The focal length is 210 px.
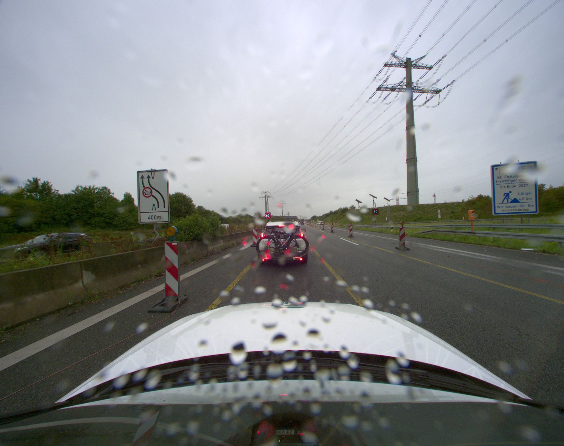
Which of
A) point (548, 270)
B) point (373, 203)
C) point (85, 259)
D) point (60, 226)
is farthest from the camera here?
point (60, 226)

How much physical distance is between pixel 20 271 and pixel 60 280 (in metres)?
0.57

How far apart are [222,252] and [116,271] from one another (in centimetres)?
607

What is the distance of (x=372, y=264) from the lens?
7315 millimetres

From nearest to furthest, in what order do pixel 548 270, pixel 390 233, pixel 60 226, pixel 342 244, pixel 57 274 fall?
pixel 57 274 → pixel 548 270 → pixel 342 244 → pixel 390 233 → pixel 60 226

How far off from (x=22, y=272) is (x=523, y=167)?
27572mm

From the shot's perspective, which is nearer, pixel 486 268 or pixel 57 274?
pixel 57 274

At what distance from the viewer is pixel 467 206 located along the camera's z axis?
169 feet

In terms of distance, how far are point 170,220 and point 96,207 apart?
185ft

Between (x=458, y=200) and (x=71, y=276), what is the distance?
71.9 meters

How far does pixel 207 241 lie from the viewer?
33.9 feet

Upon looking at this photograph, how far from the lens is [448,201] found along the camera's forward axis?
56.7 metres

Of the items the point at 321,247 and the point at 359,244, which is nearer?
the point at 321,247

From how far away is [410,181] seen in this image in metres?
76.5

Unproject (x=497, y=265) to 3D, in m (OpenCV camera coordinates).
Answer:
(6.80, 1.40, 6.80)

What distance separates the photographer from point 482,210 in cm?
4772

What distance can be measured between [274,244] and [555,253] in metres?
11.7

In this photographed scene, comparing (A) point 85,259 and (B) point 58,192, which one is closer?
(A) point 85,259

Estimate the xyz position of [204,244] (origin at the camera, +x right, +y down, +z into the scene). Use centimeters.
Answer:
(-385, 107, 993)

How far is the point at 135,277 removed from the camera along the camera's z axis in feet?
17.8

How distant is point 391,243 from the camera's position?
13.7 meters

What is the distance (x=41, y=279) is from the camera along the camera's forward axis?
11.9 feet

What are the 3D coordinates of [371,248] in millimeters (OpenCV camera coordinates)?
(4800, 1463, 11763)
